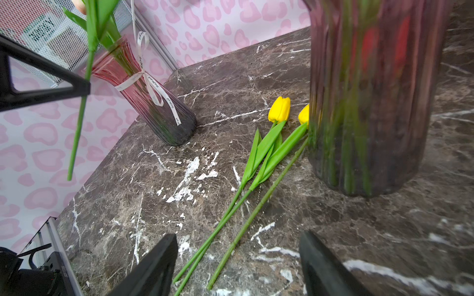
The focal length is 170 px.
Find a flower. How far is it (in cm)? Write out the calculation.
Pixel: (279, 113)
Edges: (277, 123), (281, 97)
Size in the image = √((281 - 277)² + (123 - 97)²) = 26 px
Actual size ≈ 4.4 cm
Depth = focal length × actual size / size in the image = 170 × 4.4 / 26 = 28.8 cm
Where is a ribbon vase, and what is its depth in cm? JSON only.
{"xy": [165, 113], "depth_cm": 36.2}
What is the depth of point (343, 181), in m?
0.170
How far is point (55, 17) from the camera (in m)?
0.479
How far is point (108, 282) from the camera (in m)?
0.292
